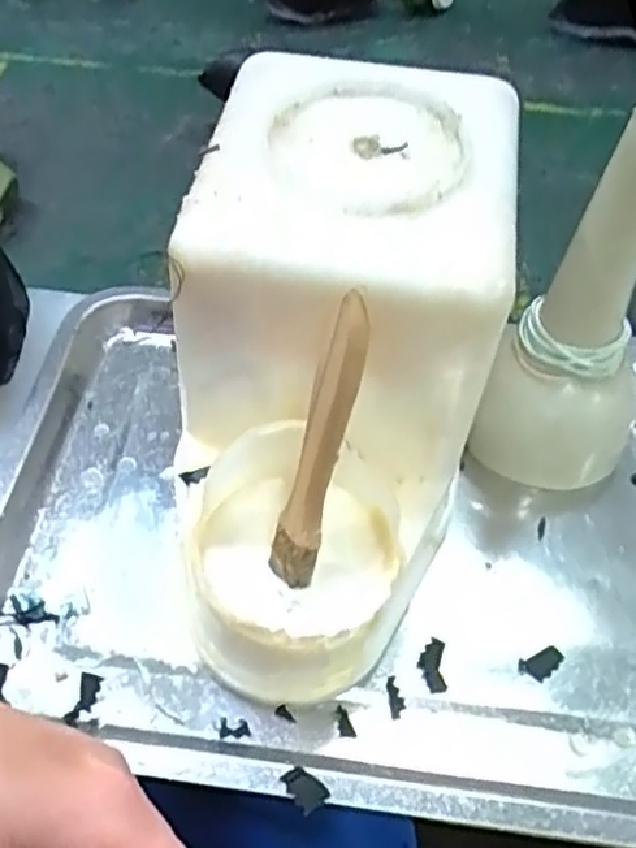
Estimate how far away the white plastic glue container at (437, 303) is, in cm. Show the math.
Edges: (331, 56), (315, 704)
Real span ≈ 28.9 cm
Span in the image = √((331 − 315)² + (704 − 56)²) = 648 px
Focal length ≈ 810 px
Depth = focal length × real span ÷ span in the image = 810 × 28.9 ÷ 648 = 36.1 cm
